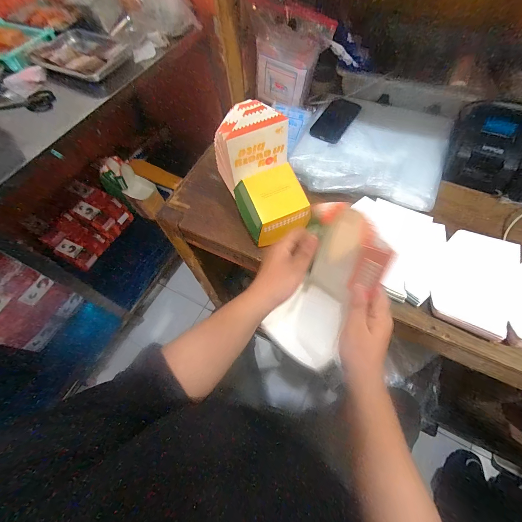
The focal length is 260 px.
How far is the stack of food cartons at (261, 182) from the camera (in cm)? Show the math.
Edges: (242, 101), (277, 241)
Actual size across the line of sight ~ 25.1 cm
Apparent size = sqrt((277 - 242)**2 + (241 - 101)**2) = 144 px
Distance from the camera = focal length * actual size / apparent size = 260 * 25.1 / 144 = 45.3 cm
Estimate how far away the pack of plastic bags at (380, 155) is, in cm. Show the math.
Edges: (288, 156), (440, 184)
Actual size across the line of sight ~ 34.8 cm
Apparent size = sqrt((440 - 288)**2 + (184 - 156)**2) = 155 px
Distance from the camera = focal length * actual size / apparent size = 260 * 34.8 / 155 = 58.4 cm
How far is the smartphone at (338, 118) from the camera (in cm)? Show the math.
Edges: (349, 100), (320, 140)
Actual size across the line of sight ~ 11.9 cm
Apparent size = sqrt((349 - 320)**2 + (140 - 100)**2) = 49 px
Distance from the camera = focal length * actual size / apparent size = 260 * 11.9 / 49 = 63.1 cm
